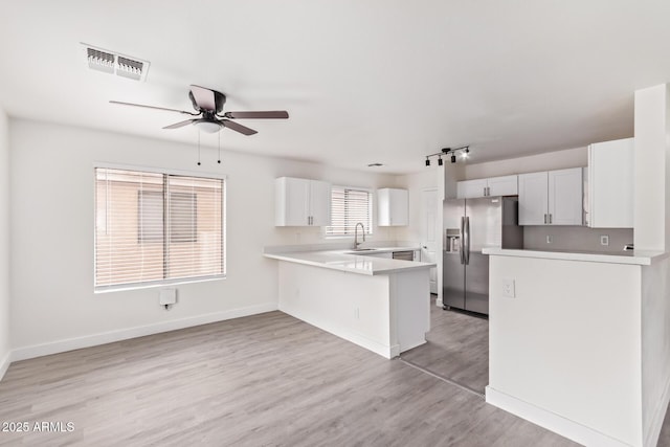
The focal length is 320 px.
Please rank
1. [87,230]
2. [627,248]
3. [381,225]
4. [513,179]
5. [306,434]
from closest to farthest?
[306,434]
[627,248]
[87,230]
[513,179]
[381,225]

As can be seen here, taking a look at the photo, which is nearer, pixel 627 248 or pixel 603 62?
pixel 603 62

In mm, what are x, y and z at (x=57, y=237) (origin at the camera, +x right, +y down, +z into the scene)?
(-3047, 149, 3477)

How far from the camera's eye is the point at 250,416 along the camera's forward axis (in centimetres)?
230

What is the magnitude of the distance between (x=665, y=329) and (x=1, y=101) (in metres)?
5.83

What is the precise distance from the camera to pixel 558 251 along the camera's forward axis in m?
2.26

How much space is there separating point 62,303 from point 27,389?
1057mm

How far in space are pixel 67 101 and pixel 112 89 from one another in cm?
62

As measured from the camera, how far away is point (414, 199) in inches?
266

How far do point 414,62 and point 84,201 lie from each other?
149 inches

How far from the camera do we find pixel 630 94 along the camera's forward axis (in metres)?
2.65

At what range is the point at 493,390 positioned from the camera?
95.7 inches

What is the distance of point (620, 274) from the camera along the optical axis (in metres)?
1.88

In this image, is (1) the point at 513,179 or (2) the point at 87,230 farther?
(1) the point at 513,179

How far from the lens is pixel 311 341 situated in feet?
12.3

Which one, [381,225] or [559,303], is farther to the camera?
[381,225]

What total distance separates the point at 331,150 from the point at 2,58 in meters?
3.32

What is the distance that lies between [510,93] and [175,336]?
446 centimetres

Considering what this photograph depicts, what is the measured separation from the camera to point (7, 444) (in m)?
2.01

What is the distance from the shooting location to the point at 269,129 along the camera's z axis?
3623 mm

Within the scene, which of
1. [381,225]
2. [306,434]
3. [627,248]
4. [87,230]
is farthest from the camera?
[381,225]

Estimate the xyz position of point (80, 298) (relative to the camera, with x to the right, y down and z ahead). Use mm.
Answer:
(-2898, 857, 3605)

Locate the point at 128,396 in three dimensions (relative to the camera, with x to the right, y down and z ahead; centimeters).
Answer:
(-168, 140, 258)
